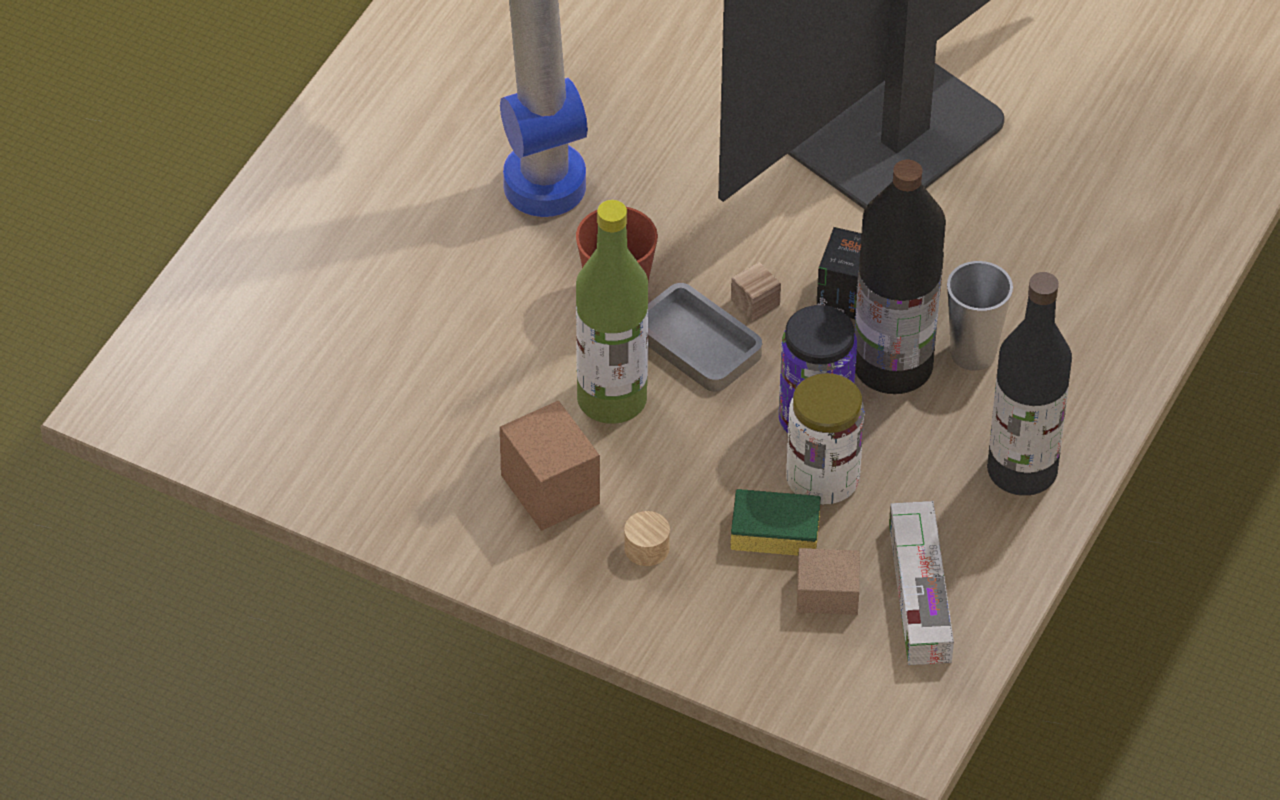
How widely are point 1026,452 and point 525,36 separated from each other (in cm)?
70.6

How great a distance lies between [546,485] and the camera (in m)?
4.615

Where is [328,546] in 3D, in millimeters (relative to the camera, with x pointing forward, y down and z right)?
(4656, 154, -328)

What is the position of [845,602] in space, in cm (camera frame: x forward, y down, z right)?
(458.6, 21.0, 21.3)

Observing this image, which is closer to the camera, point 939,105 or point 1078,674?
point 939,105

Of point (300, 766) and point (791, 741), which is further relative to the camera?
point (300, 766)

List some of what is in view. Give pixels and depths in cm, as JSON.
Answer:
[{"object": "bottle", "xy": [899, 284], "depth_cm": 465.2}, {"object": "sponge", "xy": [774, 522], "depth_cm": 463.7}]

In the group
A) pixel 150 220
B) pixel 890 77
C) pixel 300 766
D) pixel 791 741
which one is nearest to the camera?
pixel 791 741

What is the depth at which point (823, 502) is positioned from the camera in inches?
184.44

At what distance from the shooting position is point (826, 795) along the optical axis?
5.351 metres

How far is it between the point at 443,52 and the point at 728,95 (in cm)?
53.4

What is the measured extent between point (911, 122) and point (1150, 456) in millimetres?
875

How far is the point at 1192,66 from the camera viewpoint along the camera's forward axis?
16.751 ft

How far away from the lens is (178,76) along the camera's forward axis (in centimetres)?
610.7

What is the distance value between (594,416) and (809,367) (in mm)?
260

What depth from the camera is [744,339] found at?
4830mm

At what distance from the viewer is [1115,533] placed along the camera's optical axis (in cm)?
560.8

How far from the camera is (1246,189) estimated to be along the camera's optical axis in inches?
196.24
